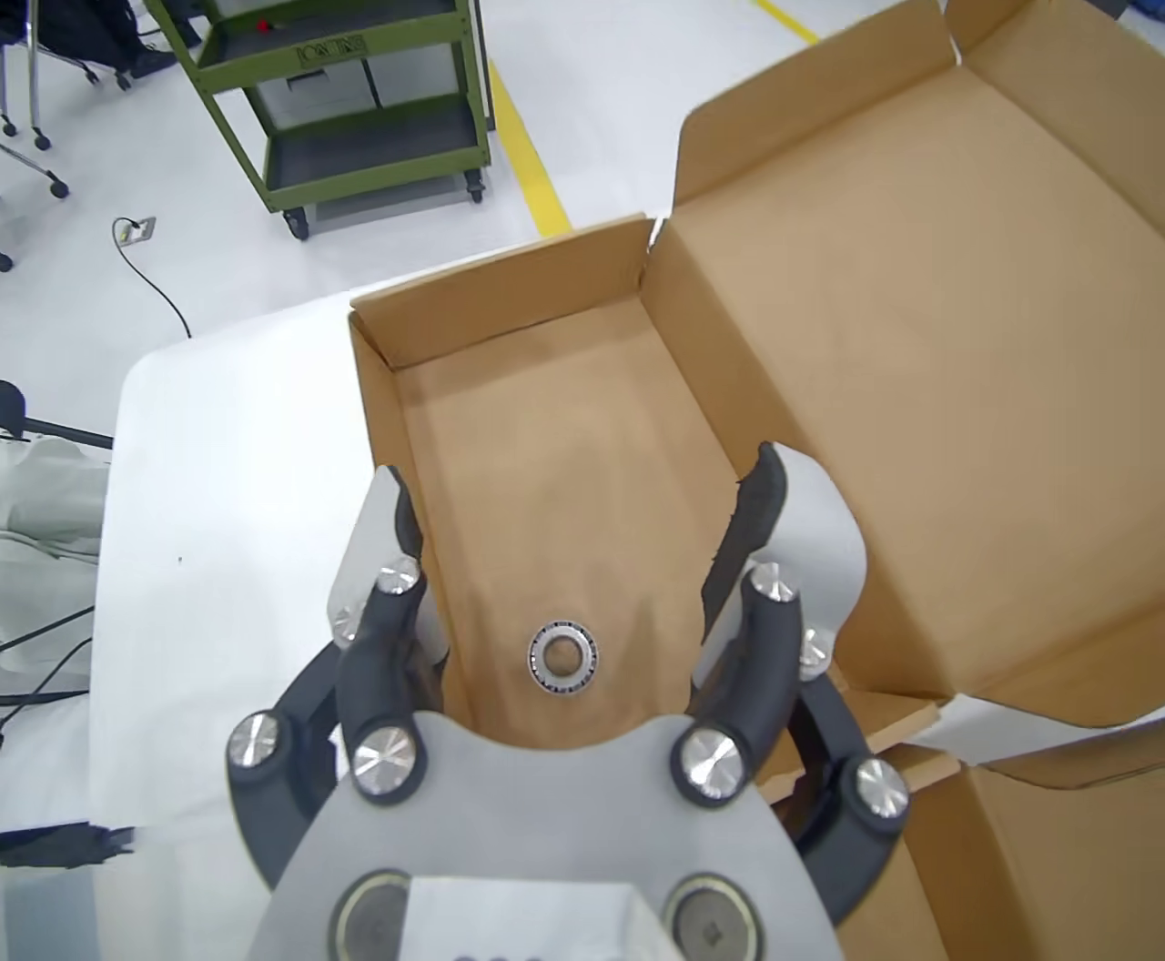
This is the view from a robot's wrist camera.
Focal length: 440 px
Could you tell me whether the bearing would fit into a gap 58 millimeters wide?
[A] No
[B] Yes
[B]
What's the distance from my viewpoint to the bearing?
[A] 552 millimeters
[B] 241 millimeters
[C] 364 millimeters
[D] 159 millimeters
[B]
